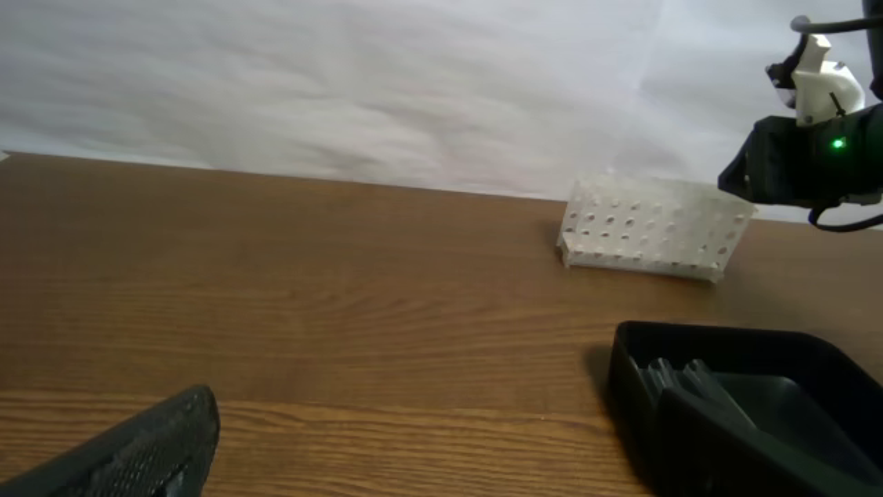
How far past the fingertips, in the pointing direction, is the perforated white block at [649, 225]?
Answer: 0.363 m
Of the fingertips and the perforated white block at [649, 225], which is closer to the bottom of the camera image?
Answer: the fingertips
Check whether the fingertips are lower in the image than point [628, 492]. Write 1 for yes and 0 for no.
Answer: 0
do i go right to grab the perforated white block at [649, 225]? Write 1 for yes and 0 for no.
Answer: 1
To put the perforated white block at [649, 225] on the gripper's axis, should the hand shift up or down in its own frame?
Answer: down
